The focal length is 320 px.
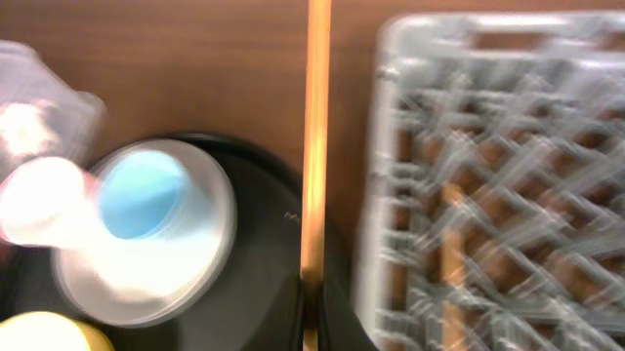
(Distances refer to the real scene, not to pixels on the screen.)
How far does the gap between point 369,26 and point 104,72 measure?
0.376 m

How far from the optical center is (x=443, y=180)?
299 millimetres

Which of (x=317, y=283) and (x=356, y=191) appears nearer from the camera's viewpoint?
(x=317, y=283)

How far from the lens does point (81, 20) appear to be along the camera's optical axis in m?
0.507

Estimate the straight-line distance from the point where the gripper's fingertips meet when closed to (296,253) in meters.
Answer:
0.213

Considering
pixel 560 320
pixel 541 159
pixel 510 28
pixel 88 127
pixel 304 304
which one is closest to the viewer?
pixel 304 304

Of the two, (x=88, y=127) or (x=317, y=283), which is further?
(x=88, y=127)

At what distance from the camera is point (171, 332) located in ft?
0.959

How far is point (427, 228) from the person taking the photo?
11.20 inches

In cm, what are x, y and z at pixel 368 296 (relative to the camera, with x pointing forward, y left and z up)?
(18.8, -3.5, -7.3)

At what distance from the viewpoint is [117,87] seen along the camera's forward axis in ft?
1.427

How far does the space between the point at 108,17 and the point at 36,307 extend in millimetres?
428

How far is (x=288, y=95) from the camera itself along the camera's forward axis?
0.386 m

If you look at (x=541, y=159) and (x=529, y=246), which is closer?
(x=529, y=246)

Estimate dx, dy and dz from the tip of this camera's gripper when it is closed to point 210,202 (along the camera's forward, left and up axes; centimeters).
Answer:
(19.3, 9.0, 1.0)

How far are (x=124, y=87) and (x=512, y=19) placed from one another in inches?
18.00

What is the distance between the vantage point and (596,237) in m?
0.259

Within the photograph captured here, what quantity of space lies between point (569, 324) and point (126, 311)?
375 mm

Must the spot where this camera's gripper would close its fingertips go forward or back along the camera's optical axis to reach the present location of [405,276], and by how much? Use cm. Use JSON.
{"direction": "forward", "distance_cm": 18.2}

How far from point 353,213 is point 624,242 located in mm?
220

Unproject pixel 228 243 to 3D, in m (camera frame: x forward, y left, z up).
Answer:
(0.315, 0.081, -0.069)

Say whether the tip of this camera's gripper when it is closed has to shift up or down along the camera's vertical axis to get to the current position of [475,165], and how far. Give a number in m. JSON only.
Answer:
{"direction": "up", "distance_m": 0.044}

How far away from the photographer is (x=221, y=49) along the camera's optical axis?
434 millimetres

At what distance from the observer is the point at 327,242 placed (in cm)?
29.5

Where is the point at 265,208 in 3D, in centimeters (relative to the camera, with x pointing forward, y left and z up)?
(32.6, 4.6, -3.5)

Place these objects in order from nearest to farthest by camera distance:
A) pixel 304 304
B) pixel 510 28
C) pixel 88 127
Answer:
1. pixel 304 304
2. pixel 510 28
3. pixel 88 127

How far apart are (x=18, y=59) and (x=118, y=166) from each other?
22.7 cm
